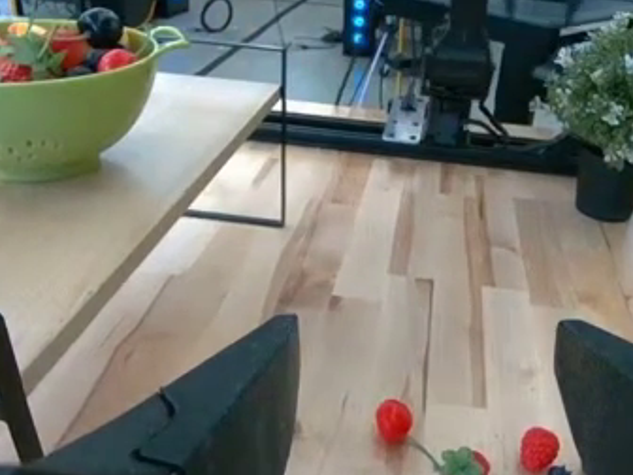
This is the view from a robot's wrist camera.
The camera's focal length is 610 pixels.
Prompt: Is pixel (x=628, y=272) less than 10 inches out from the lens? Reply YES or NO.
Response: NO

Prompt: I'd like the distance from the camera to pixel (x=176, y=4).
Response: 147.7 inches

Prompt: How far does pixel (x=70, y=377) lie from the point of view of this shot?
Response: 15.3 inches

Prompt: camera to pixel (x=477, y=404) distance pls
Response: 14.4 inches

